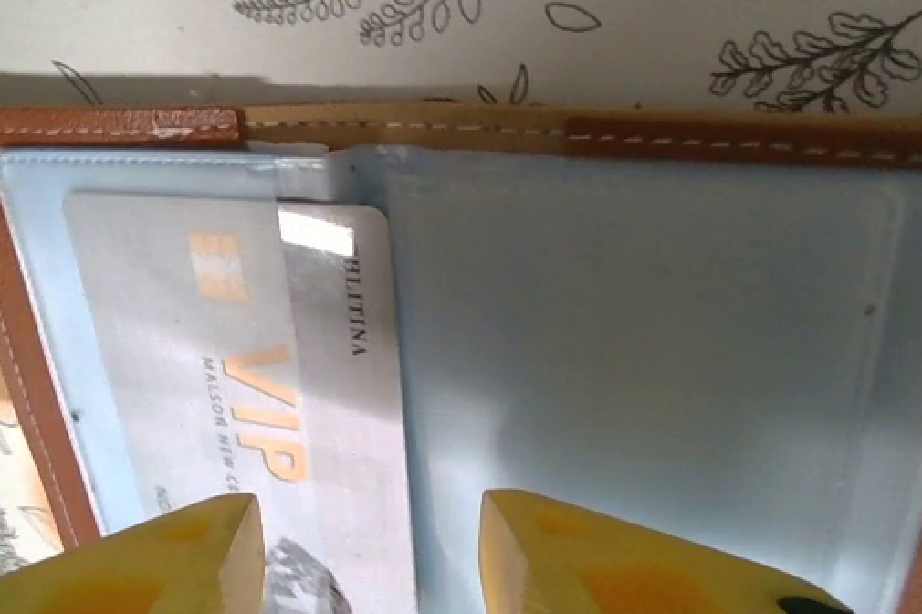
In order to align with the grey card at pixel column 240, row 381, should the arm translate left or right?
Left.
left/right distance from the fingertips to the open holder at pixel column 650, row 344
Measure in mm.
38 mm right.
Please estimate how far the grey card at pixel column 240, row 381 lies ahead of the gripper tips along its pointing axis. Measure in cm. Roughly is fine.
3 cm.
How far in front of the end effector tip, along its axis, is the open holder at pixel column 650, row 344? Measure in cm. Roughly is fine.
1 cm.
